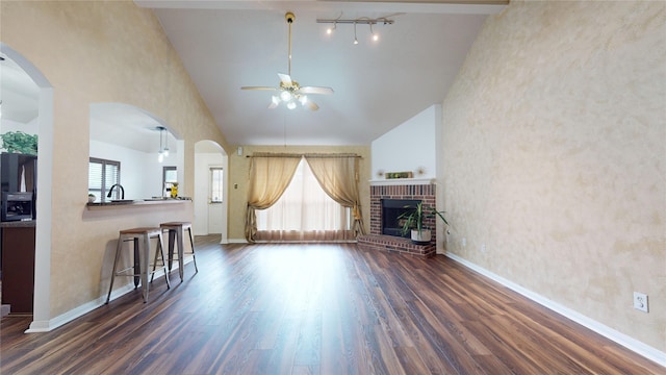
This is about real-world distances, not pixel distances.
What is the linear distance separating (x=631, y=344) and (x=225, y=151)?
6.43m

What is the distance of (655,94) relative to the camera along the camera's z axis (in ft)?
6.01

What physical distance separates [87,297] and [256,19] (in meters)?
3.66

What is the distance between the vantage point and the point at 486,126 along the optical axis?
12.1ft

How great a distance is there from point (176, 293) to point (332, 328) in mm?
1947

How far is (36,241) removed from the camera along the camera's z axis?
2.22m

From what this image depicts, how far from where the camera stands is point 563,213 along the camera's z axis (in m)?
2.52

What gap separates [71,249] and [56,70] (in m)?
1.56

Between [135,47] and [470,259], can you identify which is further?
[470,259]

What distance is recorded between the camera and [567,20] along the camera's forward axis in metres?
2.47

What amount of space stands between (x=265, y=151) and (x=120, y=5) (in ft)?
11.9

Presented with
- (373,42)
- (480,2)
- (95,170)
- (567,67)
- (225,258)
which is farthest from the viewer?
(95,170)

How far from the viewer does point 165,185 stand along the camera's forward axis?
6.95 metres

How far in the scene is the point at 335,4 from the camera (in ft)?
10.1

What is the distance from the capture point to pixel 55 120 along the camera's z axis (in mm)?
2287

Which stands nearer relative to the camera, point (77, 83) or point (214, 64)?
point (77, 83)

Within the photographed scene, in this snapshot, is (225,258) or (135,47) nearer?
(135,47)

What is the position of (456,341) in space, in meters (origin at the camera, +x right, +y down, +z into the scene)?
(0.94, 1.17, 2.04)

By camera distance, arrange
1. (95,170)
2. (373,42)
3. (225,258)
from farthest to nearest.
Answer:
1. (95,170)
2. (225,258)
3. (373,42)

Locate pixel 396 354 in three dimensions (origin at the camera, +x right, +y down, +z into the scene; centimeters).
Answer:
(45, 116, 187)

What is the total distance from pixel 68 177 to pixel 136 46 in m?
1.76

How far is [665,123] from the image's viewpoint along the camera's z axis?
5.81ft

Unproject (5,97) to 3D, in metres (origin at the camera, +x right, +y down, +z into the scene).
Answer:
(-4.95, -1.36, 4.07)
